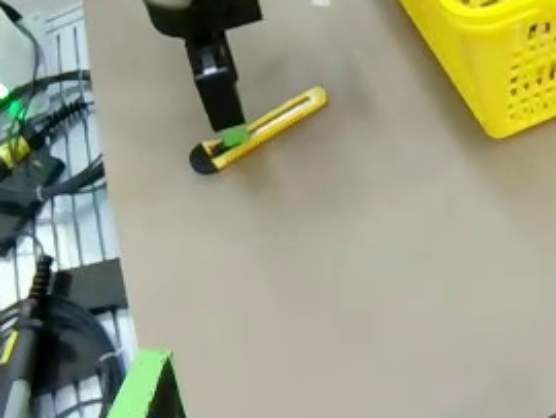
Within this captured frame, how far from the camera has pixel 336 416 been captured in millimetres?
544

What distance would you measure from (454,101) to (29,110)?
0.629 metres

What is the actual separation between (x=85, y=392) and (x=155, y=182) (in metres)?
0.248

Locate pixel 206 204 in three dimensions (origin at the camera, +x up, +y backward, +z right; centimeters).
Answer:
(0.3, -68.3, -6.5)

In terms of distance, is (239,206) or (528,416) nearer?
(528,416)

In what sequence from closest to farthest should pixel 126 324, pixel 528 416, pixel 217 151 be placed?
pixel 528 416, pixel 217 151, pixel 126 324

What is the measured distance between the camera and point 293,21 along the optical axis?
0.788 metres

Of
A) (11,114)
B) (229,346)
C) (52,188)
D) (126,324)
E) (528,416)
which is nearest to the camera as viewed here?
(528,416)

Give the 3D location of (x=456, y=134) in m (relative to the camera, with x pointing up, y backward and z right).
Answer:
(0.066, -0.652, 0.159)

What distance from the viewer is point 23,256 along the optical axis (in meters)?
0.898

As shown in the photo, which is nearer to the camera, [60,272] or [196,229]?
[196,229]

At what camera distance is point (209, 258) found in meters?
0.652

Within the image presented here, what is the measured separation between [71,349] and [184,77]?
321 millimetres

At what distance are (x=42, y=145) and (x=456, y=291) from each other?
64.0cm

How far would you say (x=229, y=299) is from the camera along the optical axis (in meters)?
0.623

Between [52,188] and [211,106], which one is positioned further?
[52,188]

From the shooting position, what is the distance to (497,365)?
20.89 inches

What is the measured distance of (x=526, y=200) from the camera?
23.51 inches

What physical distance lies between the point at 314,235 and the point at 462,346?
0.532 feet

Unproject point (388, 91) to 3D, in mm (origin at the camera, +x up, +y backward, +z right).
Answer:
(111, -698, 104)

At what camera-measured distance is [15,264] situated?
893 millimetres

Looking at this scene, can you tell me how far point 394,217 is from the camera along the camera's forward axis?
0.624 meters

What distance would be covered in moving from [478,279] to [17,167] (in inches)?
25.43
